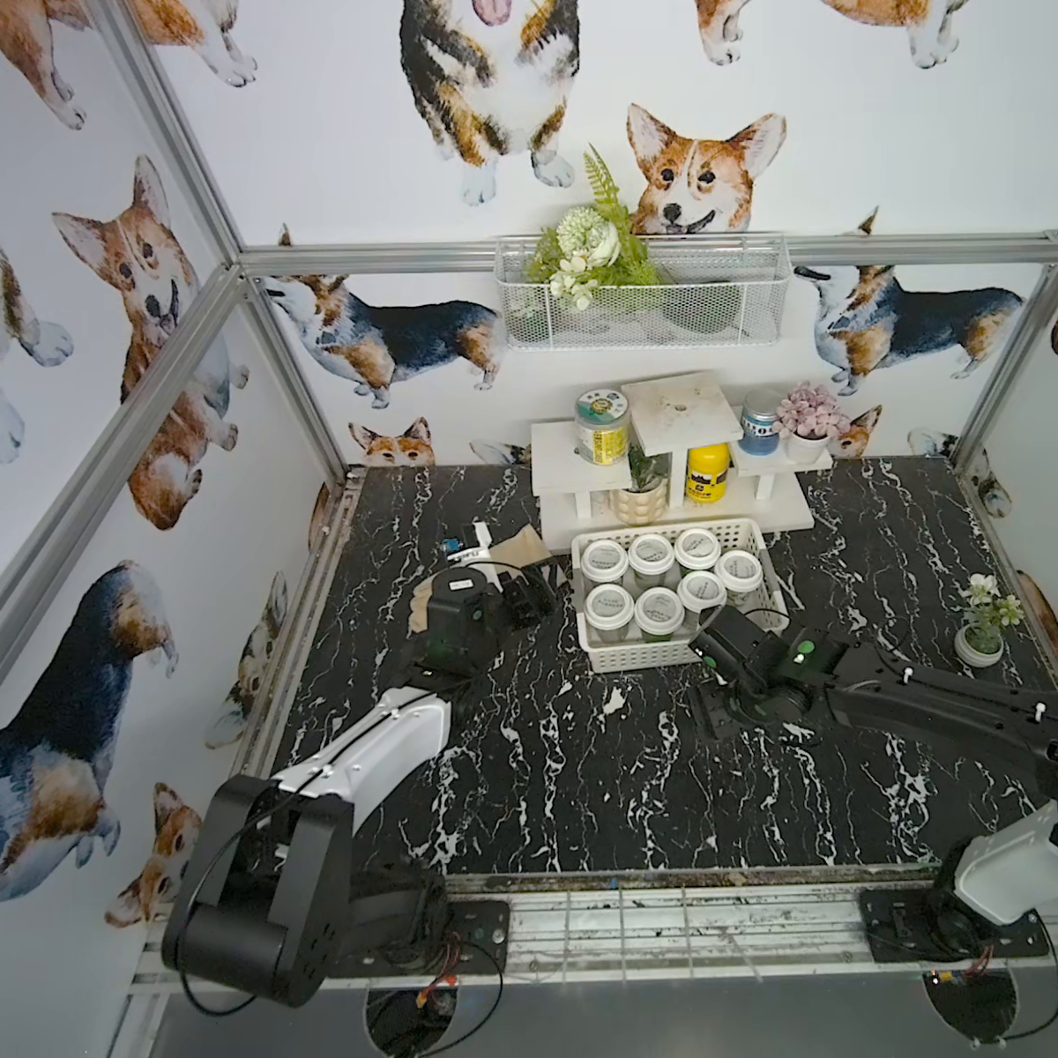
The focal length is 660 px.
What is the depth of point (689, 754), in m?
0.892
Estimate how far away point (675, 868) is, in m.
0.806
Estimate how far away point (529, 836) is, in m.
0.826
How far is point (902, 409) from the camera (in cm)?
119.1
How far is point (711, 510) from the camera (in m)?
1.145
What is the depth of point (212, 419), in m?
0.892
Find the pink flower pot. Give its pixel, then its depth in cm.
(807, 418), 94.3 cm
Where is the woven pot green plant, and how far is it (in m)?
(644, 500), 1.079 m
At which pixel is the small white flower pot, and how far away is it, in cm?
(979, 643), 94.2 cm
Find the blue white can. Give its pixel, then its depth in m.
(758, 435), 1.001 m
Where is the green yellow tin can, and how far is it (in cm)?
(603, 414), 96.4 cm
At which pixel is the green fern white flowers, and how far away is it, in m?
(599, 247), 0.787 m
